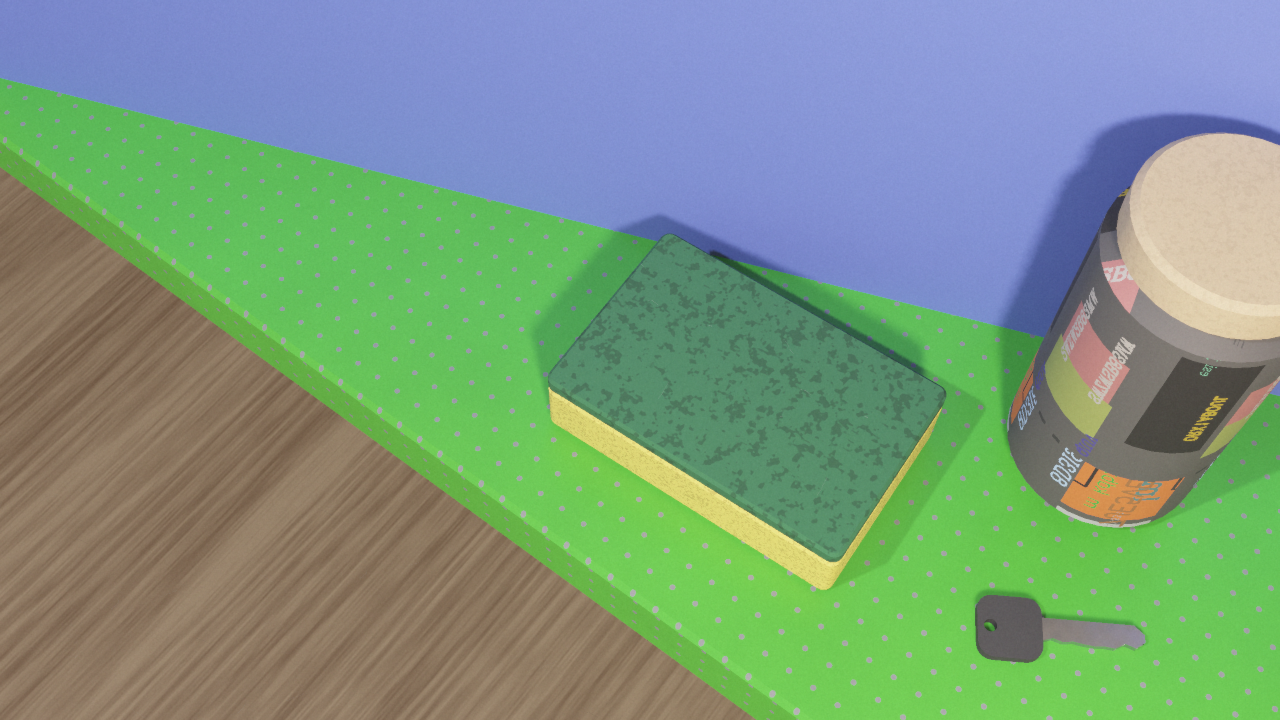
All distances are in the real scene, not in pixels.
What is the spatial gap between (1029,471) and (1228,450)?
7.3 centimetres

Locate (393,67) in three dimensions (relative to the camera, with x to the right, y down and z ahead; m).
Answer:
(-0.080, -0.095, 0.477)

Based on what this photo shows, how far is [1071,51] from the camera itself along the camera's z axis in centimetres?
38.9

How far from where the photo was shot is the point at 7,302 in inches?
56.58

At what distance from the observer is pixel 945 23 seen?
39.3 centimetres

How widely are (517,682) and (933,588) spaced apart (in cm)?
85.0

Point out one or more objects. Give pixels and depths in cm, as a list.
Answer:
- jar (1158,336): 37.4 cm

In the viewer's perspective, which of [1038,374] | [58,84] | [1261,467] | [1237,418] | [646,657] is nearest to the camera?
[1237,418]

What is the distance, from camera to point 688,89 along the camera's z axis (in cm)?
44.5

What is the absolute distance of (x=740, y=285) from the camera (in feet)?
1.560

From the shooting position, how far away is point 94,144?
21.07 inches

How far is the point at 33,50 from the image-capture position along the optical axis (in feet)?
1.732

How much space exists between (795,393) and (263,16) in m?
0.209

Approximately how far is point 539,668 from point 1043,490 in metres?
0.859

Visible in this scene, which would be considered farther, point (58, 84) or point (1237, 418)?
point (58, 84)

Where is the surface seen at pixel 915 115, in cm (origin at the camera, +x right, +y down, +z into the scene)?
(8.0, -7.1, 42.7)

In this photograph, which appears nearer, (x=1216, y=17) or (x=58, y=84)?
(x=1216, y=17)

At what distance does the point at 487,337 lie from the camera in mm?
498
